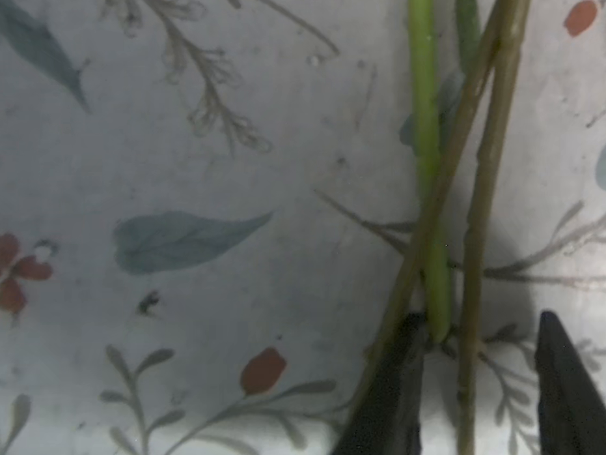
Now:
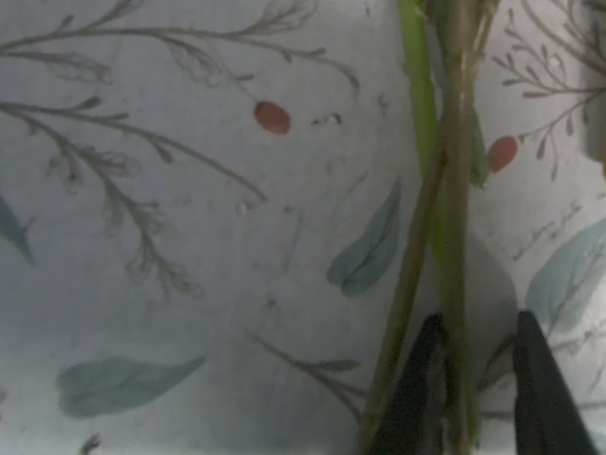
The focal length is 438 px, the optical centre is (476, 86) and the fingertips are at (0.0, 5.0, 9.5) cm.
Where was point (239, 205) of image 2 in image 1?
[311, 57]
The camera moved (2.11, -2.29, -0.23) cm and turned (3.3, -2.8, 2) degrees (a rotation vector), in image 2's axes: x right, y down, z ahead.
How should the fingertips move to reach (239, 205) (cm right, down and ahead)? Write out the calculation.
Same point in image 1: (311, 57)
Lens distortion: small, but non-square pixels can throw off triangulation
Estimated depth ≈ 9.3 cm
Right of the camera = (x - centre x) × depth / focal length = (239 - 476) × 9.3 / 438 = -5.0 cm
Down from the camera = (y - centre y) × depth / focal length = (205 - 86) × 9.3 / 438 = 2.5 cm
Offset = (right, down, depth) - fingertips = (-5.0, 2.5, 9.3) - (0.0, 5.0, 9.5) = (-5.0, -2.5, -0.2) cm
Would the fingertips close on that exact spot? no
